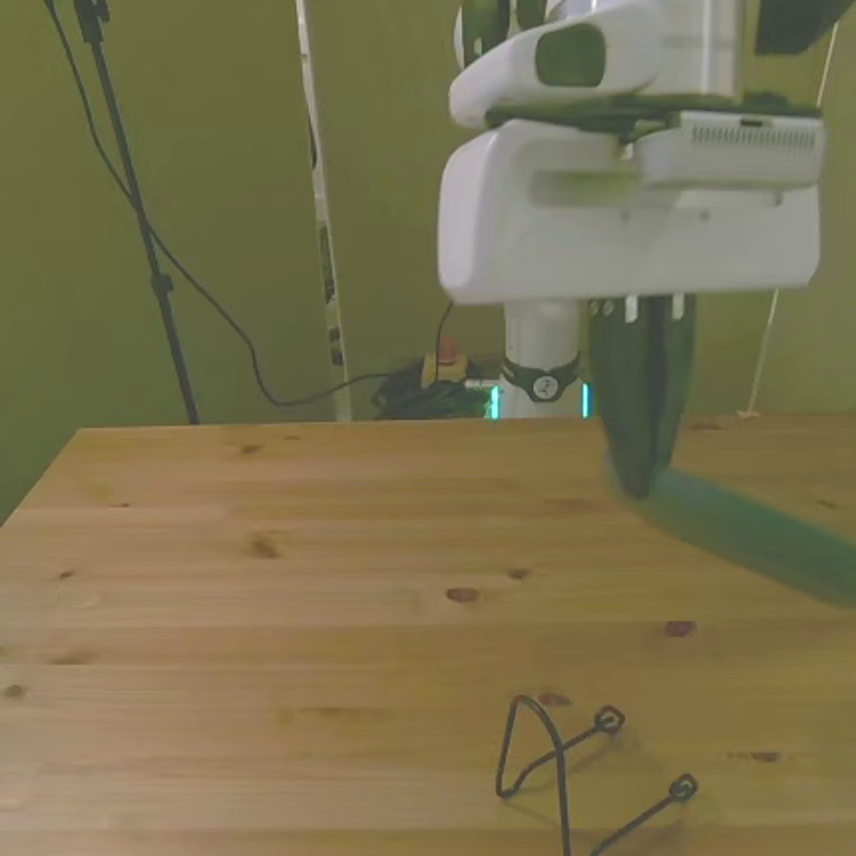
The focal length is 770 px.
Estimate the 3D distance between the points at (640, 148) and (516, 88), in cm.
6.4
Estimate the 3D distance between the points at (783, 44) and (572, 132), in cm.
18.0
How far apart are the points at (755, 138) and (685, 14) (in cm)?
7.8
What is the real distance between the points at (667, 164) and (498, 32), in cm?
47.2
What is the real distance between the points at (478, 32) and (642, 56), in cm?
49.9
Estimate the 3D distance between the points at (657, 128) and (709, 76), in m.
0.027
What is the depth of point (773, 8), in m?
0.387
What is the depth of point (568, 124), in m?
0.314
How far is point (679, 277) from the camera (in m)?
0.359
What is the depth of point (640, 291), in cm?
35.5
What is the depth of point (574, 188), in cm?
33.4
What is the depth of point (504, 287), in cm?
32.8
